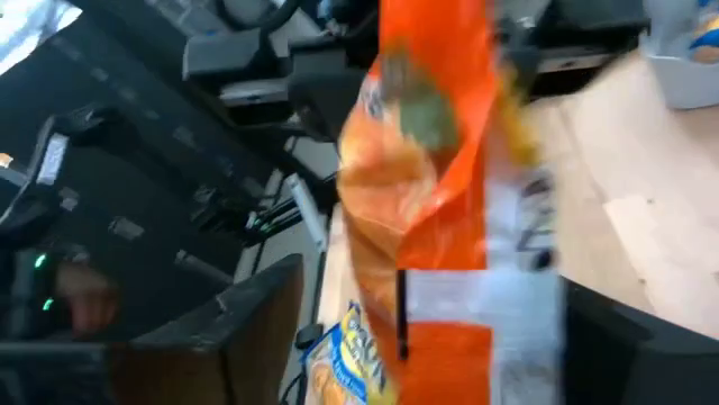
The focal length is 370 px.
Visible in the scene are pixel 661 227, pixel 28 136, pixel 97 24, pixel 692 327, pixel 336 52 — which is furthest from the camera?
pixel 28 136

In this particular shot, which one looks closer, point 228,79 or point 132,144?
point 228,79

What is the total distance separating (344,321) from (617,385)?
1.465ft

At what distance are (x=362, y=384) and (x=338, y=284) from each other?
0.622 ft

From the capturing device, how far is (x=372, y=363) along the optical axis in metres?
0.423

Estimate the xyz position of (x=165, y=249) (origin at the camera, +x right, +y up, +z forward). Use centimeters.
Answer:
(-125.2, -28.4, 232.1)

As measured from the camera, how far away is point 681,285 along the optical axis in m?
0.299

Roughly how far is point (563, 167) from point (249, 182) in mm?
2775

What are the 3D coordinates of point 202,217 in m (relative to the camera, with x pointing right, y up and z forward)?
(-0.329, -0.027, 0.755)

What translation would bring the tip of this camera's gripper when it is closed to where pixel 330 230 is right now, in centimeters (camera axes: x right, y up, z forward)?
(-6.7, -2.9, 57.7)

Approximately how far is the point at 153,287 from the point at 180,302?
187 mm

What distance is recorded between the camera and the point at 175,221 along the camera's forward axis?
2412 mm

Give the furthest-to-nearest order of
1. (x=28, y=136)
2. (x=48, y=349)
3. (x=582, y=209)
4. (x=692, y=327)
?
(x=28, y=136), (x=582, y=209), (x=692, y=327), (x=48, y=349)

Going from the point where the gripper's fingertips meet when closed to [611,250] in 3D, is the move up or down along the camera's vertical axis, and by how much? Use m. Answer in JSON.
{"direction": "down", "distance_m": 0.025}

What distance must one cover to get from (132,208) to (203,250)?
0.515m

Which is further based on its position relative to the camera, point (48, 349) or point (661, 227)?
point (661, 227)

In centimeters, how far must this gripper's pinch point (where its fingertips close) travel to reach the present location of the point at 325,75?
7.7

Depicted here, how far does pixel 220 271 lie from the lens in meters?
2.533

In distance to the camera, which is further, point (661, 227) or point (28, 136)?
point (28, 136)

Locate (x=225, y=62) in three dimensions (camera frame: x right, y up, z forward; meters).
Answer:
(-0.053, 0.056, 0.142)

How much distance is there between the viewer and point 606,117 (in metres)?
0.433

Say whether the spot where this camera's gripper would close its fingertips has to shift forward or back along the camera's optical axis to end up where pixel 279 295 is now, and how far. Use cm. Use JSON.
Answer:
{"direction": "back", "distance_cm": 2.7}

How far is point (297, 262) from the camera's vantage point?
0.097m

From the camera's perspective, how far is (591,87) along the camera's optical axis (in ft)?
1.546

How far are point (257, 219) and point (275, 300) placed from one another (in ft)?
2.575

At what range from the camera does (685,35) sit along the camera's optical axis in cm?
39.1

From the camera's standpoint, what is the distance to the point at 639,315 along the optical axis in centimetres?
6.6
